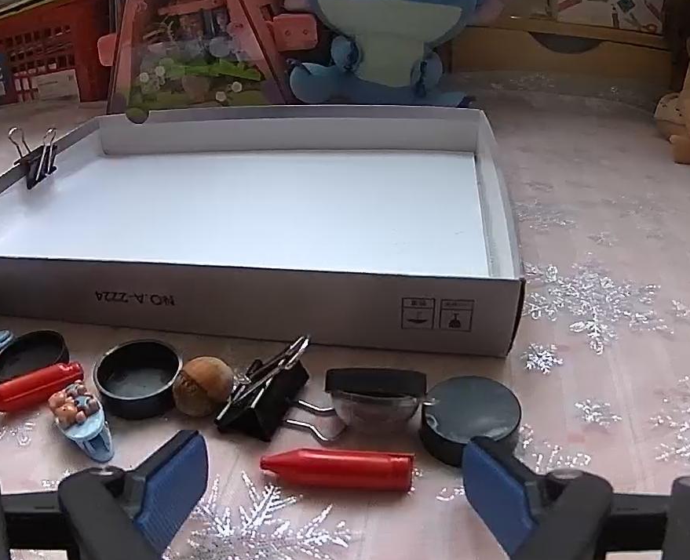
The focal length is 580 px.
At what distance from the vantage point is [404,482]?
0.163 m

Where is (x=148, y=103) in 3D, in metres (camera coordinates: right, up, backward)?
(-0.184, 0.168, -0.514)

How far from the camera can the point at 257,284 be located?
0.214 metres

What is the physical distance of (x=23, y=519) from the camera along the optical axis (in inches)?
2.98

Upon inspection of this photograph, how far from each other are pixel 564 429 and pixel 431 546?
0.216 feet

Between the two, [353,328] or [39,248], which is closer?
[353,328]

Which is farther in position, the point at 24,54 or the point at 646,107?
the point at 24,54

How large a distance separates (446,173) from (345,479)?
0.250 meters

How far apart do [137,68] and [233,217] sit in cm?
27.6

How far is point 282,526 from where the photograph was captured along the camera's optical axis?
155 millimetres

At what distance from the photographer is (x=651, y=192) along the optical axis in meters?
0.352

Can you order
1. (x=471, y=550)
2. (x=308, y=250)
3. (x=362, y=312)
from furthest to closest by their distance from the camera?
(x=308, y=250)
(x=362, y=312)
(x=471, y=550)

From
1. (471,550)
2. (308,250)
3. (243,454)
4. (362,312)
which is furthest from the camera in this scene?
(308,250)

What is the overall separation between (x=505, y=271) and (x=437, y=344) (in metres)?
0.044

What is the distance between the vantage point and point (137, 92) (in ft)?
1.678

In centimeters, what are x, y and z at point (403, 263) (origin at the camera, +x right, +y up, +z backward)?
(2.7, 0.8, -27.6)

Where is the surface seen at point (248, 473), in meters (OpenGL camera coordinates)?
(-0.030, -0.059, -0.172)

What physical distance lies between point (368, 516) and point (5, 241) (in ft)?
0.894

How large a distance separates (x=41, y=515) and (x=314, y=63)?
49.3 cm

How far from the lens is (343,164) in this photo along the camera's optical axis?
1.279 feet

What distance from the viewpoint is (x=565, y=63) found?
0.523m

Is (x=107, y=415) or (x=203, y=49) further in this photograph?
(x=203, y=49)

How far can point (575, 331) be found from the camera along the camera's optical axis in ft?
0.751
